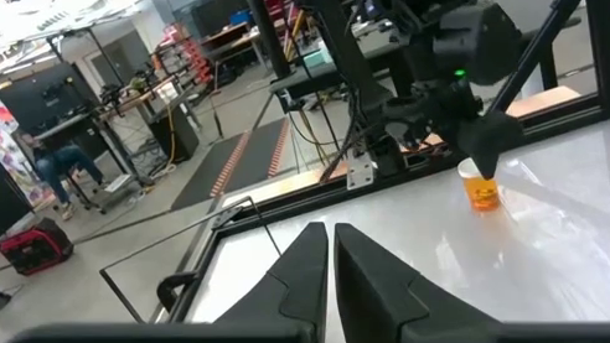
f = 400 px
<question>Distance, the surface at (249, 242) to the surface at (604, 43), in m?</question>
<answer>0.645 metres.</answer>
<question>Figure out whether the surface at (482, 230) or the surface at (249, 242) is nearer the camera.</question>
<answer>The surface at (482, 230).</answer>
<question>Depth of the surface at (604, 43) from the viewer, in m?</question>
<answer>0.584 metres.</answer>
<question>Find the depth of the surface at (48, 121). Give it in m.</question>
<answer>3.727 metres.</answer>
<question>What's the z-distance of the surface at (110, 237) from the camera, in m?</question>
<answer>3.447 metres.</answer>
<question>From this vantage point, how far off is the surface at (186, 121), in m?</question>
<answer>4.552 metres.</answer>
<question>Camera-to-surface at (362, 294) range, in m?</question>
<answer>0.076 metres.</answer>
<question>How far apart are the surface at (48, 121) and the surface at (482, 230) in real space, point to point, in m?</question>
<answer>4.198 metres.</answer>
